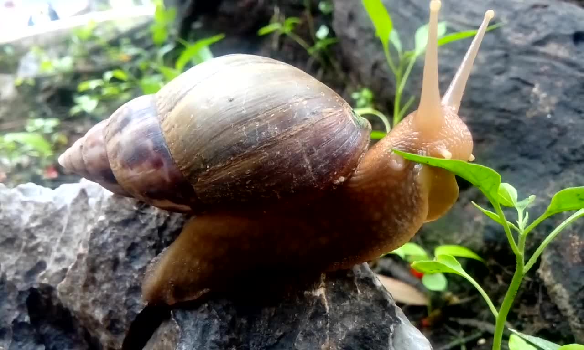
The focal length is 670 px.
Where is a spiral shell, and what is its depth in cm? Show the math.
Location: (225, 138)
Opposite edges: (59, 159), (368, 122)
Size in the image = sqrt((368 - 59)^2 + (159 - 122)^2) = 311 px
Physical size ≈ 6.9 cm
Distance = focal length * physical size / size in the image = 670 * 6.9 / 311 = 14.9 cm
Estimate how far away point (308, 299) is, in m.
0.160
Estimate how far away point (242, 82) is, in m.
0.148
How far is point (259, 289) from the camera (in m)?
0.162
